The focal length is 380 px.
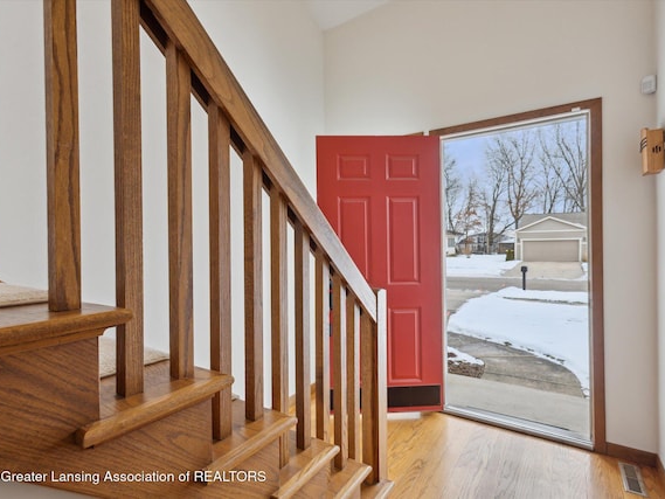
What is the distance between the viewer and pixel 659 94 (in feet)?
6.48

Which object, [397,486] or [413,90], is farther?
[413,90]

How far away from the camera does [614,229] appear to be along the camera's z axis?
2.19 metres

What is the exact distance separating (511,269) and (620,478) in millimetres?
1323

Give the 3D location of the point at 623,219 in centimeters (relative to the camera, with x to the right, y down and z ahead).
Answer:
(169, -18, 215)

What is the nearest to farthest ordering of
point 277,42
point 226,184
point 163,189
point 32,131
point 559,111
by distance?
point 226,184
point 32,131
point 163,189
point 559,111
point 277,42

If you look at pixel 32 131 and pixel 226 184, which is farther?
pixel 32 131

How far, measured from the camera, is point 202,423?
0.79m

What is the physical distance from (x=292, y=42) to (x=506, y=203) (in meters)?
2.06

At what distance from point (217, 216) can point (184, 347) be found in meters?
0.31

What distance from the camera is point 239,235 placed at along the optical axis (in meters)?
2.42

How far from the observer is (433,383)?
2767 millimetres

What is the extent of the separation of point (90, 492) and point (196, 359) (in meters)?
1.54

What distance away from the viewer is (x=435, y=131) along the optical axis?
111 inches

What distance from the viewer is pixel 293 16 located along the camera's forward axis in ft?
9.78

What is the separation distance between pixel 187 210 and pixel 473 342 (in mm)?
2647

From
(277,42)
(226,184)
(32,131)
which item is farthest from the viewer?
(277,42)

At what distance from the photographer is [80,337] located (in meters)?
0.57

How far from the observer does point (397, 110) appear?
2.99 m

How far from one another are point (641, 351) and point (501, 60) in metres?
2.01

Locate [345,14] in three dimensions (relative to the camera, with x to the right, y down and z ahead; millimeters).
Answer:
(112, -1995, 3184)

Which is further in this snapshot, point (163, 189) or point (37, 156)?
point (163, 189)

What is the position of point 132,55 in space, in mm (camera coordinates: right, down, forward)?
(-373, -363, 707)
